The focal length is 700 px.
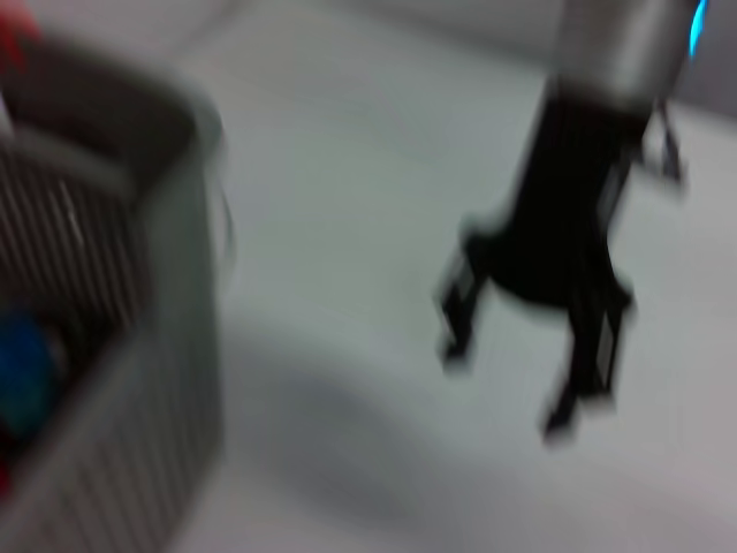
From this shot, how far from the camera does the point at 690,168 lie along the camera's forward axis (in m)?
0.65

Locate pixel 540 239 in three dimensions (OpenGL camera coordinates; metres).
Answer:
(0.076, 0.018, -0.298)

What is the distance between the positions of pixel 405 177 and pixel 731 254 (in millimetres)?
272

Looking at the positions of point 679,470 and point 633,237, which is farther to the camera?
point 633,237

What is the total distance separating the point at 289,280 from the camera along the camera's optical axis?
51.5 cm

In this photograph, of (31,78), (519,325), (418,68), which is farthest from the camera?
(418,68)

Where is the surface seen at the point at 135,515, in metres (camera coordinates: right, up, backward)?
(-0.092, -0.095, -0.288)

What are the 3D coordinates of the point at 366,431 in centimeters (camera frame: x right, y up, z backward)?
(0.4, -9.3, -43.2)

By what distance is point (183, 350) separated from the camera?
0.914ft

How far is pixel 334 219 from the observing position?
56.5cm

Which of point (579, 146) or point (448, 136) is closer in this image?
point (579, 146)

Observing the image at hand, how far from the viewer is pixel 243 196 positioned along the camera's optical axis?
1.889 feet

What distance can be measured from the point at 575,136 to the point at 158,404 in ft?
0.63

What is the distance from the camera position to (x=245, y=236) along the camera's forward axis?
0.54 m

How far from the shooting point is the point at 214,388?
1.092 feet

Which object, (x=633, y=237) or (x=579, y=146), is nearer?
(x=579, y=146)

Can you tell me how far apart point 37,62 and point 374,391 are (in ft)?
0.87

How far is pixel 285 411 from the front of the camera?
43.7cm

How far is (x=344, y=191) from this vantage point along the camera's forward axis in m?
0.59

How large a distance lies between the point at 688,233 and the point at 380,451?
1.111ft

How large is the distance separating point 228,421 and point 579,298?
22.9 cm

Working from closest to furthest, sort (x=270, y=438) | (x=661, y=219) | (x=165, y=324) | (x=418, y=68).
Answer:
(x=165, y=324), (x=270, y=438), (x=661, y=219), (x=418, y=68)

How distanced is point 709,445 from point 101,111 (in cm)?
40.2
